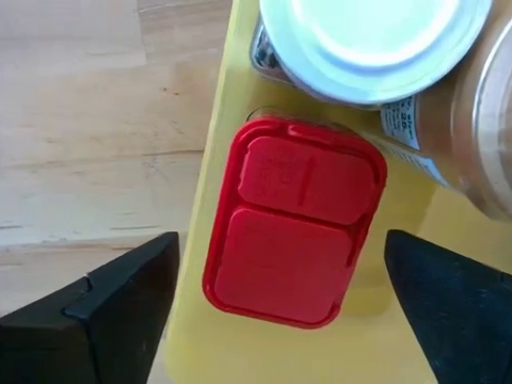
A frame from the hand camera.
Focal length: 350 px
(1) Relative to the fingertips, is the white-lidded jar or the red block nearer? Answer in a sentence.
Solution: Of the white-lidded jar and the red block, the one with less distance to the fingertips is the red block.
